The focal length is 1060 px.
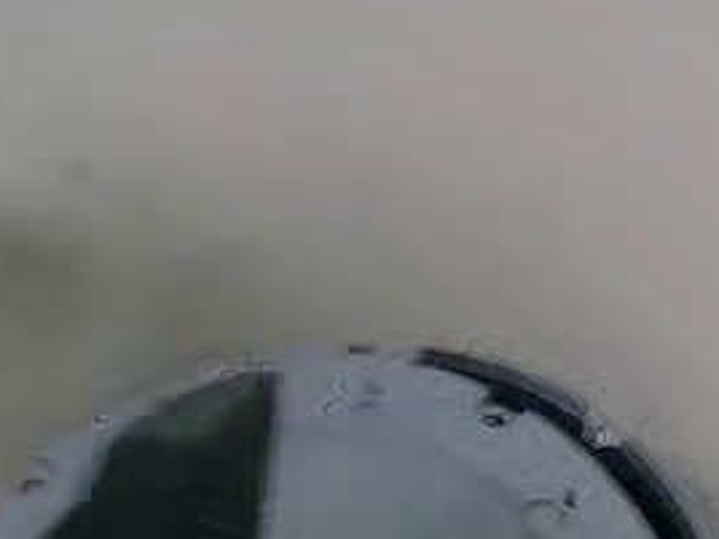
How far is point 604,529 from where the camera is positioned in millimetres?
135

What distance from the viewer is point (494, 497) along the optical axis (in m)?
0.140

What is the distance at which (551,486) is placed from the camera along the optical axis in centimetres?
13.9

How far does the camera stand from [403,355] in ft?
0.626

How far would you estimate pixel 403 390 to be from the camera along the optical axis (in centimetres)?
15.1

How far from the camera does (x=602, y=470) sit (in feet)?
0.457
